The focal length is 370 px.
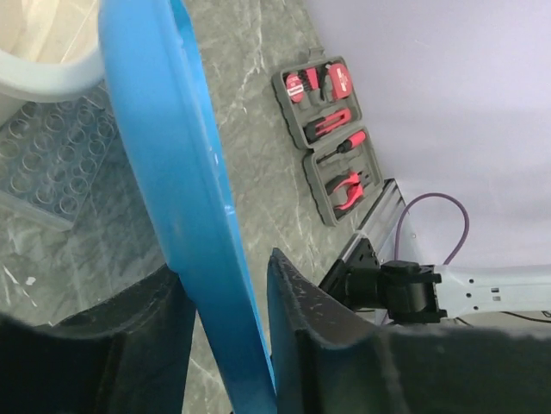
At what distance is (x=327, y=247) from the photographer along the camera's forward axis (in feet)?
1.981

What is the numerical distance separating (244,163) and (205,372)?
0.844ft

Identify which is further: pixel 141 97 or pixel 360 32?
pixel 360 32

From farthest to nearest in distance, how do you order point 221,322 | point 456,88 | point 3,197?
point 456,88
point 3,197
point 221,322

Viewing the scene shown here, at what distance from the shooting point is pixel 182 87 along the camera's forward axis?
88 millimetres

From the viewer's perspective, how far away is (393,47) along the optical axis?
672mm

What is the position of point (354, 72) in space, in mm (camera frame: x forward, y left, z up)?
(730, -151, 258)

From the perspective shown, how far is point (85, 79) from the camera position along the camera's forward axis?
6.69 inches

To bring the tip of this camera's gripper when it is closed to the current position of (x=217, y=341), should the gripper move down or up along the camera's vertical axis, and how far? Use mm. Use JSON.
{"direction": "down", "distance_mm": 25}

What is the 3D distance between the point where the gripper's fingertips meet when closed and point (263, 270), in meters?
0.348

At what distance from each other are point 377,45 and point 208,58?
35.7 cm

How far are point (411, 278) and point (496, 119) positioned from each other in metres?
0.336

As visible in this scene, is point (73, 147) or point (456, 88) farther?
point (456, 88)

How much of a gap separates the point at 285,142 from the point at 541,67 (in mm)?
402

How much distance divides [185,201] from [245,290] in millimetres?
33

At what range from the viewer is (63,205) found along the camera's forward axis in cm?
31.6

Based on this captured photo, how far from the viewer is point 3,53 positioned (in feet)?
0.476

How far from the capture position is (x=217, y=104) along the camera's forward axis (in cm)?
46.9

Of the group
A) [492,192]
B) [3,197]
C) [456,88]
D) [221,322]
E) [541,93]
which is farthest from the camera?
[492,192]

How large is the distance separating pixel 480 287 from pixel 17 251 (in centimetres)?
51.8

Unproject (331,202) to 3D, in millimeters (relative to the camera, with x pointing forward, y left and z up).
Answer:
(605, -89, 7)

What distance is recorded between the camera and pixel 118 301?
0.285 ft

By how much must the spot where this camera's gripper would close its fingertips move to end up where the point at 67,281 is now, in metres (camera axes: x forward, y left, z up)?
(0.163, 0.165, -0.047)

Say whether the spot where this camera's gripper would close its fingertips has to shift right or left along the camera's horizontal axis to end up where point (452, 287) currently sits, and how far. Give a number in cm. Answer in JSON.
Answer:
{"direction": "right", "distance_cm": 24.9}

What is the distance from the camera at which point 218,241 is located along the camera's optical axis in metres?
0.103

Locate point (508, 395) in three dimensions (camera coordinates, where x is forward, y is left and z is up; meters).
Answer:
(0.032, -0.019, -0.016)

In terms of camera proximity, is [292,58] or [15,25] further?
[292,58]
